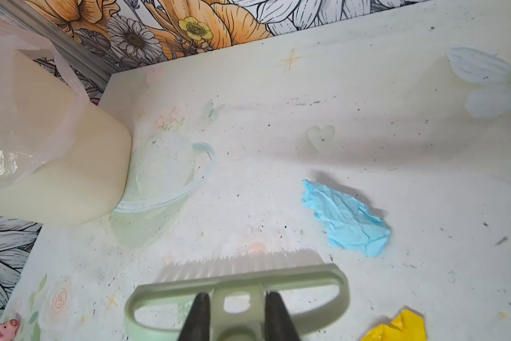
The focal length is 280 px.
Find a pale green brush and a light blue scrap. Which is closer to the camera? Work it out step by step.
Pale green brush: at (216, 278), depth ≈ 10.1 cm
Light blue scrap: at (356, 230), depth ≈ 26.8 cm
Compare the depths: 10.1 < 26.8
Answer: pale green brush
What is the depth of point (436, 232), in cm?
24.7
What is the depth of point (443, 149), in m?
0.27
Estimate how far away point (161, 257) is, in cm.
40.1
